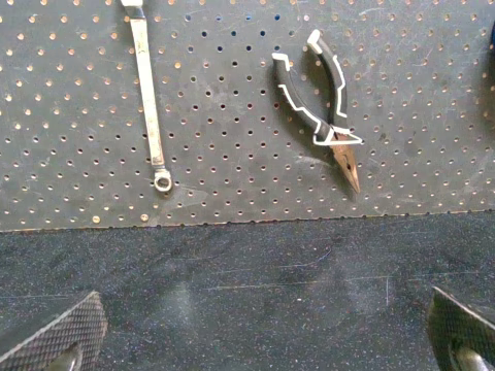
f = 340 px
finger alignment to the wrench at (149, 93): Left: 116 mm, up: 13 mm.
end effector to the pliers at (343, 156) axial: 260 mm.
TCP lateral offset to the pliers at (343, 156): Right: 73 mm.
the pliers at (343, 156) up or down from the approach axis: Down.
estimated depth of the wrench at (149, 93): 309 mm.
